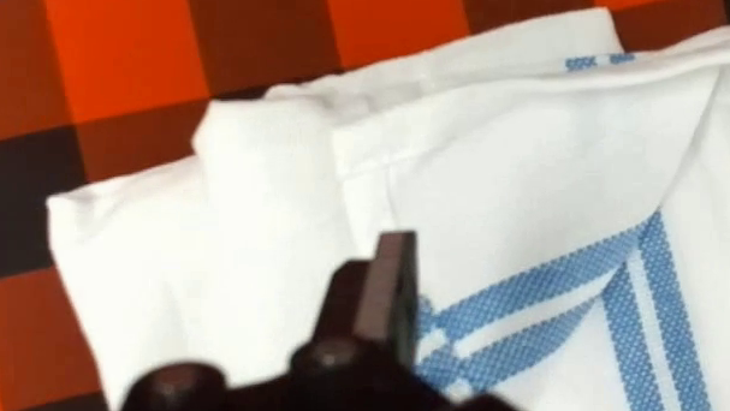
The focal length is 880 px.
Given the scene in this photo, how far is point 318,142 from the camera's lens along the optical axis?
257 millimetres

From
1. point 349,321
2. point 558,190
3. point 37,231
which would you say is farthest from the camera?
point 37,231

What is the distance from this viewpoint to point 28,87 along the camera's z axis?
273 millimetres

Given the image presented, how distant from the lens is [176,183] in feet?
0.87

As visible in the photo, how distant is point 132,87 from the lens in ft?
0.89

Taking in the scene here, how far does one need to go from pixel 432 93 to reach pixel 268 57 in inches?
2.01

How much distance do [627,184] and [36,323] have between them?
18.0 cm

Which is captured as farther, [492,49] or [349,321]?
[492,49]

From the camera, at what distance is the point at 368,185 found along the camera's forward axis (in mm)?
258

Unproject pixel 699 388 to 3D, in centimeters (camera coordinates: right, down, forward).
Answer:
(10.2, 5.6, 26.1)

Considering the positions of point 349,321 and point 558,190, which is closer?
point 349,321

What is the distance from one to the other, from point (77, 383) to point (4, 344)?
0.079ft

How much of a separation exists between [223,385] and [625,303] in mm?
176

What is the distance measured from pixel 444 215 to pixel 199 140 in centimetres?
7.3

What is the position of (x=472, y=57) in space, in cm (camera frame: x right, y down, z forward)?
(3.2, -4.4, 26.0)

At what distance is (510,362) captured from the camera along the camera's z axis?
0.863 feet

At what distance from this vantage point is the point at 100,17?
0.27 metres

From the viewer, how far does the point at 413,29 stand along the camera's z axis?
265 mm

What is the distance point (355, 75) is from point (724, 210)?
0.387ft

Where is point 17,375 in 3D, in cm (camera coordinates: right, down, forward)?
(-10.2, 5.0, 28.3)

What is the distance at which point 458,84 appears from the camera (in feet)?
0.84

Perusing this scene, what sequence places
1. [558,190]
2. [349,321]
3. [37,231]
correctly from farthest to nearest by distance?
[37,231]
[558,190]
[349,321]

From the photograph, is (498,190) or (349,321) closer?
(349,321)
